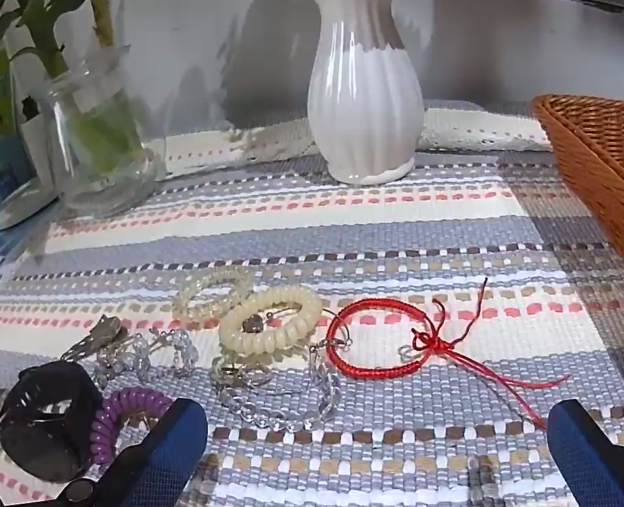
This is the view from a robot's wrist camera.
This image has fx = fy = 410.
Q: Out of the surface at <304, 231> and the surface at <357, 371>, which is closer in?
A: the surface at <357, 371>
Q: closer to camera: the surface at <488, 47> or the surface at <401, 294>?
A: the surface at <401, 294>
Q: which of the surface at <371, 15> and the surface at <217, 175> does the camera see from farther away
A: the surface at <217, 175>
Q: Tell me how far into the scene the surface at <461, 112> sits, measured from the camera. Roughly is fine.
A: about 37 centimeters
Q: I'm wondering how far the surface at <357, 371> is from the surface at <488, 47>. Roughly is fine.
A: about 38 centimeters
